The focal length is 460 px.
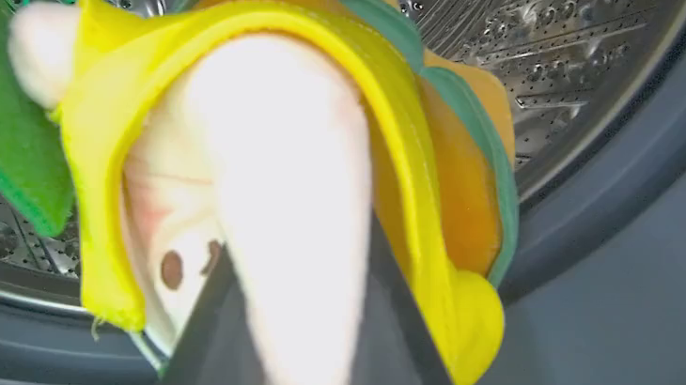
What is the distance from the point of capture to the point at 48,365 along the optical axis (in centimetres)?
16.6

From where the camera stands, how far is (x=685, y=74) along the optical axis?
0.139m

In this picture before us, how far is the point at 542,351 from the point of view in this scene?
14.9 cm

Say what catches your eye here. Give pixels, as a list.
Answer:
- plush toy (282,141)

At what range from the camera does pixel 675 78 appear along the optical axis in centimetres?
14.2

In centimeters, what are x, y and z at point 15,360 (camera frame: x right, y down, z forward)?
(-11.7, 6.0, 16.1)

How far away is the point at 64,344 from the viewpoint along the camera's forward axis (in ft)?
0.579

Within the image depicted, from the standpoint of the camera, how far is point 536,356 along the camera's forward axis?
15.0 cm

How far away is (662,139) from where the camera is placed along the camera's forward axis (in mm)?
144

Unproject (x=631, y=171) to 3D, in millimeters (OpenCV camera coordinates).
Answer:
(92, -7, 152)

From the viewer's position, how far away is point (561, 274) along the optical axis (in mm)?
159
